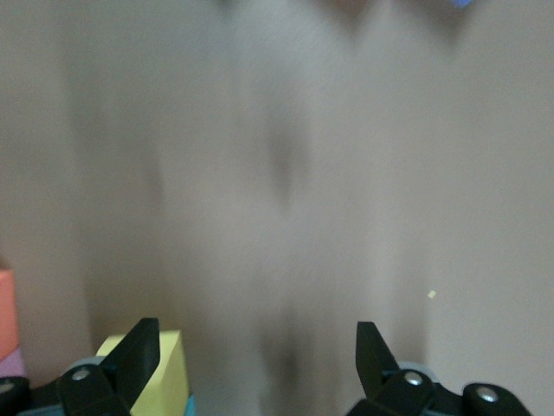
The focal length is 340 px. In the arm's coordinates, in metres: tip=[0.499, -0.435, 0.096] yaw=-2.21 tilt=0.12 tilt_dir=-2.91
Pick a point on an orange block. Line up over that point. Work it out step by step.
Orange block: pixel (9, 282)
Where the gripper would land: (254, 269)
Gap right in the picture ≈ -0.181 m
Gap up in the picture ≈ 0.001 m
Picture right, in the arm's axes = (cos(yaw), sin(yaw)) = (cos(-2.21), sin(-2.21)) = (-0.597, -0.803)
Picture up, in the arm's axes = (-sin(yaw), cos(yaw)) = (0.803, -0.597)
Move = gap right · picture right + gap up · picture up = -0.181 · (-0.597, -0.803) + 0.001 · (0.803, -0.597) = (0.109, 0.145) m
New position = tip + move = (0.499, -0.435) + (0.109, 0.145) = (0.608, -0.290) m
Distance to move = √(0.109² + 0.145²) = 0.181 m
Lined up already (within 0.02 m)? 0.181 ≥ 0.02, so no
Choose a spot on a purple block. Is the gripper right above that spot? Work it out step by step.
Purple block: pixel (14, 361)
Where the gripper would land: (254, 269)
Gap right in the picture ≈ -0.185 m
Gap up in the picture ≈ -0.061 m
Picture right, in the arm's axes = (cos(yaw), sin(yaw)) = (cos(-2.21), sin(-2.21)) = (-0.597, -0.803)
Picture up, in the arm's axes = (-sin(yaw), cos(yaw)) = (0.803, -0.597)
Move = gap right · picture right + gap up · picture up = -0.185 · (-0.597, -0.803) + (-0.061) · (0.803, -0.597) = (0.061, 0.185) m
New position = tip + move = (0.499, -0.435) + (0.061, 0.185) = (0.560, -0.250) m
Distance to move = √(0.061² + 0.185²) = 0.195 m
Lined up (within 0.02 m)? 0.195 ≥ 0.02, so no
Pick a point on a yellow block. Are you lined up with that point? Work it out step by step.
Yellow block: pixel (164, 396)
Where the gripper would land: (254, 269)
Gap right in the picture ≈ -0.061 m
Gap up in the picture ≈ -0.063 m
Picture right, in the arm's axes = (cos(yaw), sin(yaw)) = (cos(-2.21), sin(-2.21)) = (-0.597, -0.803)
Picture up, in the arm's axes = (-sin(yaw), cos(yaw)) = (0.803, -0.597)
Move = gap right · picture right + gap up · picture up = -0.061 · (-0.597, -0.803) + (-0.063) · (0.803, -0.597) = (-0.014, 0.087) m
New position = tip + move = (0.499, -0.435) + (-0.014, 0.087) = (0.485, -0.348) m
Distance to move = √((-0.014)² + 0.087²) = 0.088 m
Lined up (within 0.02 m)? 0.088 ≥ 0.02, so no
